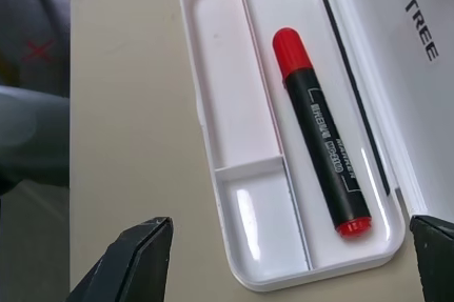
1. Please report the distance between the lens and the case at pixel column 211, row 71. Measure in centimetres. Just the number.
24.7
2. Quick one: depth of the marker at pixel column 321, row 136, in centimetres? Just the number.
21.4
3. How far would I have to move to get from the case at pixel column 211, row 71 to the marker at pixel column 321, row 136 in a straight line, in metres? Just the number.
0.083
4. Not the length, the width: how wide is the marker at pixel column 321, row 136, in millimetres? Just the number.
17
